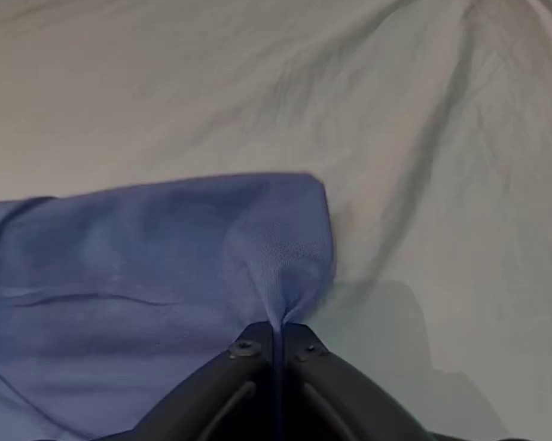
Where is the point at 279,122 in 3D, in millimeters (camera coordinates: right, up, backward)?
(2, 59, -201)

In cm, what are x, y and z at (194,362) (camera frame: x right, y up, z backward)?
(-3.1, -5.6, -12.3)

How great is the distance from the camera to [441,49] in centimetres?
24.1

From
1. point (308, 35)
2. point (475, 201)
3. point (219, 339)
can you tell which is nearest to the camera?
point (219, 339)

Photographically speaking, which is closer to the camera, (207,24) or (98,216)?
(98,216)

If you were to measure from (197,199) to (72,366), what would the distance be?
0.098 m

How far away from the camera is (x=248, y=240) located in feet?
0.487

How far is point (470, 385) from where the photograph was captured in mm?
112

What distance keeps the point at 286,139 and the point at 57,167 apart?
0.155 m

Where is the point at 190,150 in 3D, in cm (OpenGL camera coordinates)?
(-5.1, 4.1, -19.4)

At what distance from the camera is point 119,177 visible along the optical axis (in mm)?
187

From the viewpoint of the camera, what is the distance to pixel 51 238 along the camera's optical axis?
153mm

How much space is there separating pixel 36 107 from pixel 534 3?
631mm

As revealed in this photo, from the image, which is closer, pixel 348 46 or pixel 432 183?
pixel 432 183

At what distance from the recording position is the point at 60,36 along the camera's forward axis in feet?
1.099

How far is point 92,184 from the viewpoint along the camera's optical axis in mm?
186

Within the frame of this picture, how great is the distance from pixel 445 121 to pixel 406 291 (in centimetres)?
12.0

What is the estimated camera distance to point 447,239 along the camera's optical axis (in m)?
0.148

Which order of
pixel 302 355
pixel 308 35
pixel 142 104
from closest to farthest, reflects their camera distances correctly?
1. pixel 302 355
2. pixel 142 104
3. pixel 308 35

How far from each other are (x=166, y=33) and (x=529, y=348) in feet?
1.220

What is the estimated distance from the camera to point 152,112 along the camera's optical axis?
219 mm

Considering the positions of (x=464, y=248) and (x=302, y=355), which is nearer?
(x=302, y=355)

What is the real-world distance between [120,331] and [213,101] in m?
0.156
